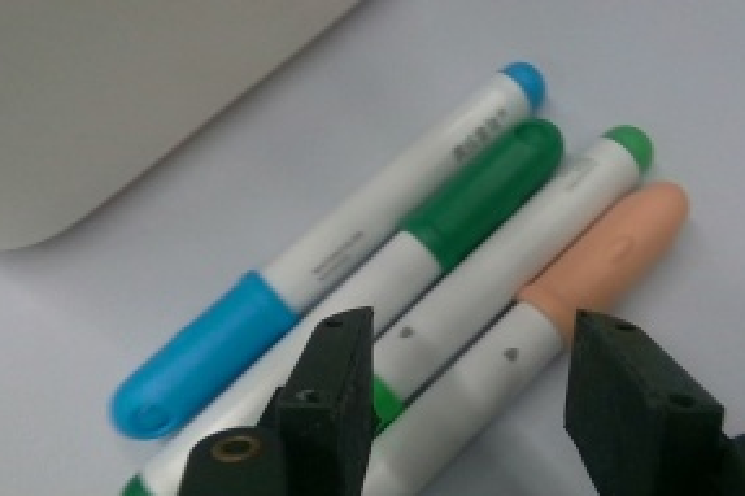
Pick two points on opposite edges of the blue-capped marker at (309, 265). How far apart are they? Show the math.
True size: about 13.4 cm
Edge pixels: (123, 429), (533, 70)
Size in the image = sqrt((533 - 123)^2 + (429 - 70)^2) = 545 px
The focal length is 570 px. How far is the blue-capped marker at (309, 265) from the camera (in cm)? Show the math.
Depth = focal length * true size / size in the image = 570 * 13.4 / 545 = 14.0 cm
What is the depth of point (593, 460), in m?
0.089
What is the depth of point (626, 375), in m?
0.078
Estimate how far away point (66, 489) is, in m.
0.137
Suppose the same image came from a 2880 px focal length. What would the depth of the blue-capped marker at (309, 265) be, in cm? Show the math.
Depth = focal length * true size / size in the image = 2880 * 13.4 / 545 = 70.8 cm
